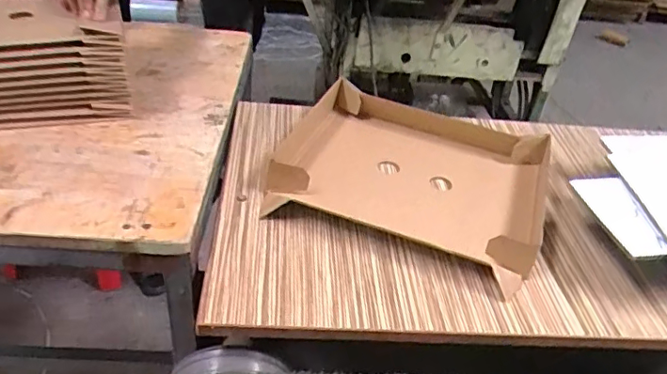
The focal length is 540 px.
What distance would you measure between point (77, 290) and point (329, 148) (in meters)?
1.00

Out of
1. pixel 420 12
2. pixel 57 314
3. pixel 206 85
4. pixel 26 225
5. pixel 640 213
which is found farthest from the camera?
pixel 420 12

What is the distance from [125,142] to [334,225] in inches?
10.68

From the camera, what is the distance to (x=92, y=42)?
646 millimetres

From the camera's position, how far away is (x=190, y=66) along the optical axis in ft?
2.84

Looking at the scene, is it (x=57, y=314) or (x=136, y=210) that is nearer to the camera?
(x=136, y=210)

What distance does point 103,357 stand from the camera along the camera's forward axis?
1.10 m

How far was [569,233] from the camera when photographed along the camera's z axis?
654mm

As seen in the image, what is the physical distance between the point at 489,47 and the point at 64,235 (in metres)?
1.46

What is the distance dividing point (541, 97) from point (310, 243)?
4.986ft

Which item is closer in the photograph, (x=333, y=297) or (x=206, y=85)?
(x=333, y=297)

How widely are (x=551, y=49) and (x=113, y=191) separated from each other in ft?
4.92

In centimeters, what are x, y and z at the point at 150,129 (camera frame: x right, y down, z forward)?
(-23.0, -7.3, 68.3)

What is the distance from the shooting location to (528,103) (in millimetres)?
1899

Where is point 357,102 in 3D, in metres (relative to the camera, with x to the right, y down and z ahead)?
(0.036, -0.123, 0.789)

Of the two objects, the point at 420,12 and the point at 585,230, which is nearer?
the point at 585,230

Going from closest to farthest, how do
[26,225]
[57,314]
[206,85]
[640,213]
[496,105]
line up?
[26,225]
[640,213]
[206,85]
[57,314]
[496,105]

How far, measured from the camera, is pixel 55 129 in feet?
2.18

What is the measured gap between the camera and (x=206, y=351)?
0.53 meters

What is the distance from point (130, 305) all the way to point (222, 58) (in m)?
0.83

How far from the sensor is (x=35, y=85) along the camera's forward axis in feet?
2.13

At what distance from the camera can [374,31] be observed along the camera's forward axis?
62.24 inches

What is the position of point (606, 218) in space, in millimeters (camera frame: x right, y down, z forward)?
(290, 34, 576)
